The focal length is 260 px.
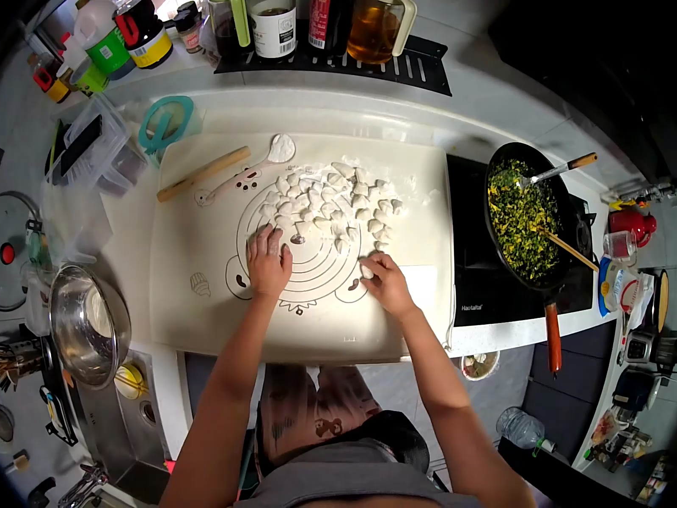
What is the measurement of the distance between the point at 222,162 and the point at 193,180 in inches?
3.15

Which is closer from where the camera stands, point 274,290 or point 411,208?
point 274,290

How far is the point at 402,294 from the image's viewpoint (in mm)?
477

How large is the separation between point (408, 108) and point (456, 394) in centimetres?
60.3

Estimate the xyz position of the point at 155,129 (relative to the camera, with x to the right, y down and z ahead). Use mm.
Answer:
(-413, -282, 430)

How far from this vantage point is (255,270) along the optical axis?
1.575 ft

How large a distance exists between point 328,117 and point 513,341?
2.517 feet

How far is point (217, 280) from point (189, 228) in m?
0.134

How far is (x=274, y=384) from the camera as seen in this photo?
2.082 feet

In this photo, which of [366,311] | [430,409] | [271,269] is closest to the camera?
[430,409]

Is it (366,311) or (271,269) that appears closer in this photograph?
(271,269)

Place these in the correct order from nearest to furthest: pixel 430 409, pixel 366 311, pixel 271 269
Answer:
pixel 430 409, pixel 271 269, pixel 366 311

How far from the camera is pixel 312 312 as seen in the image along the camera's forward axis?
20.65 inches

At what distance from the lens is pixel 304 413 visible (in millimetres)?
458

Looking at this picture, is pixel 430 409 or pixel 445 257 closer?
pixel 430 409

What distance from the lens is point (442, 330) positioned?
55.1 cm

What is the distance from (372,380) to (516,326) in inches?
35.78

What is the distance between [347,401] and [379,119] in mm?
689

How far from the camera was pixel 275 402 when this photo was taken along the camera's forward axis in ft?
1.728

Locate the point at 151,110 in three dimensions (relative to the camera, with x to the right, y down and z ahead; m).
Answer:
(-0.436, -0.337, 0.421)

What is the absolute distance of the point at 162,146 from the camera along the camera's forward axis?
425 millimetres

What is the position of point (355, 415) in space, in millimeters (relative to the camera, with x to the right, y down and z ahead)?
(34, 326, 454)

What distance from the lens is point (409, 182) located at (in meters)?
0.571
